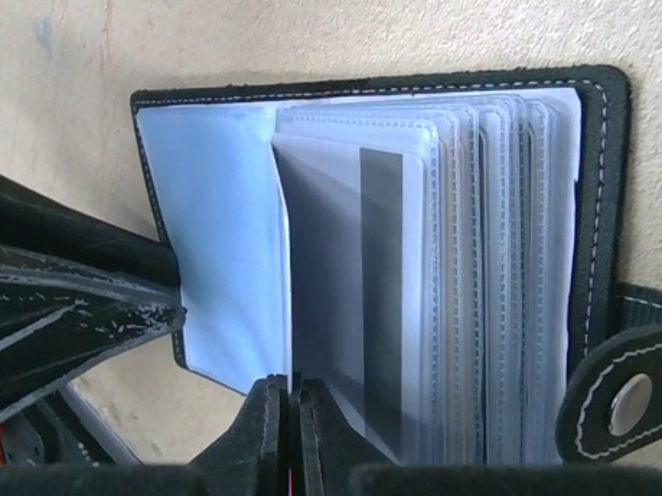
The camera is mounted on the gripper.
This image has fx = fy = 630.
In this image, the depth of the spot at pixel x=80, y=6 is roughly 0.23 m.
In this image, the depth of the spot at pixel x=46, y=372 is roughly 0.19 m.
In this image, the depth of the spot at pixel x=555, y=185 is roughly 0.12 m.
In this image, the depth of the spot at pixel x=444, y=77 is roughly 0.14 m.
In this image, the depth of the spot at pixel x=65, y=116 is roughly 0.26 m.
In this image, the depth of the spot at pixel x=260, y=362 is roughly 0.20 m.
